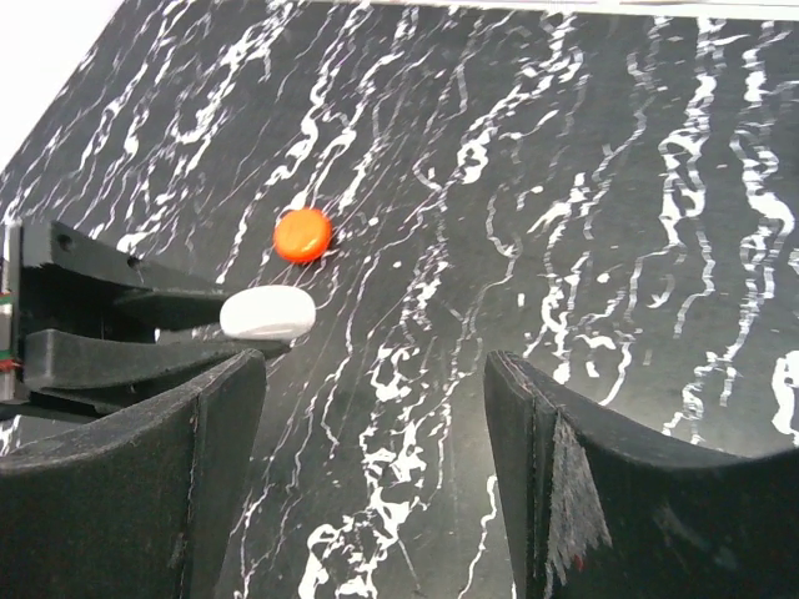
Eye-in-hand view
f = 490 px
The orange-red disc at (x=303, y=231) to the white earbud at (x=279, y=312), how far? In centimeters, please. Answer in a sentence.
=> The 3D distance between the orange-red disc at (x=303, y=231) and the white earbud at (x=279, y=312) comes to 17.4 cm.
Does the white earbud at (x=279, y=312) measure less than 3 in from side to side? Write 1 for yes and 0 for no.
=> 1
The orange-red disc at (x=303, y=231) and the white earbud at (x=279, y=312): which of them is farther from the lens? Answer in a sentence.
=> Out of the orange-red disc at (x=303, y=231) and the white earbud at (x=279, y=312), the one further from the camera is the orange-red disc.
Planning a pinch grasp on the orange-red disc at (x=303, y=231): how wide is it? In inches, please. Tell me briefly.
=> The width of the orange-red disc at (x=303, y=231) is 1.9 in.
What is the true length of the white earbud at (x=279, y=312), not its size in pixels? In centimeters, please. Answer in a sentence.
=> Tip to tip, the white earbud at (x=279, y=312) measures about 4.7 cm.
